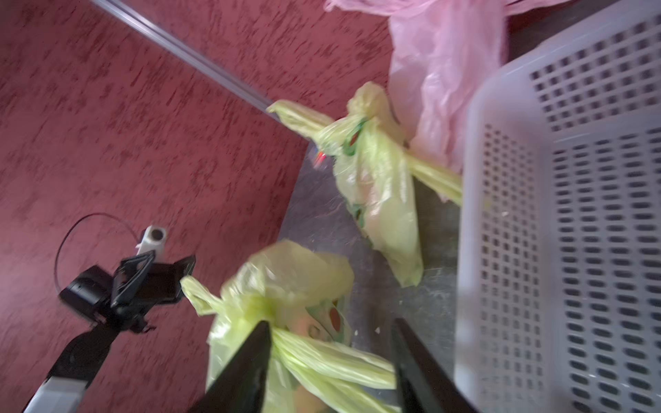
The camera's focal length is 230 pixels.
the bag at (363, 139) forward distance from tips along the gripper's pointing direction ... 209 millimeters
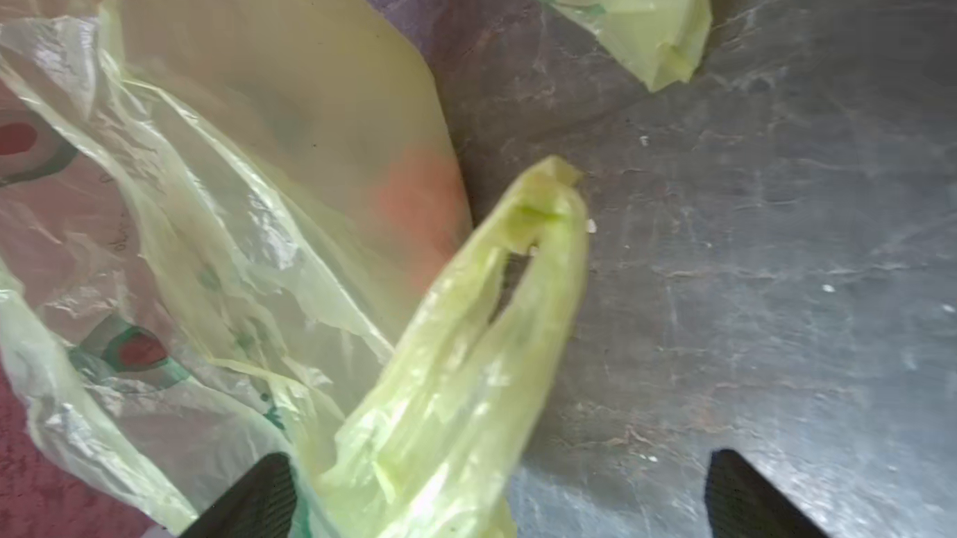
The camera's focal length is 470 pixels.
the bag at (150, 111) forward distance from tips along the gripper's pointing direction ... 115 millimeters
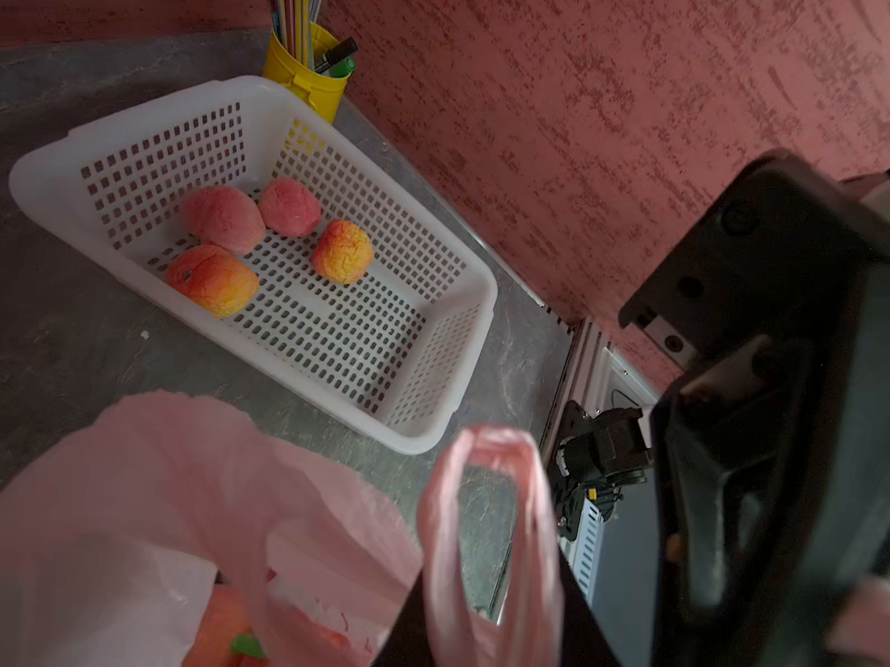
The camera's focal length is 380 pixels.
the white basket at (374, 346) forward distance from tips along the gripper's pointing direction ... 344 millimeters
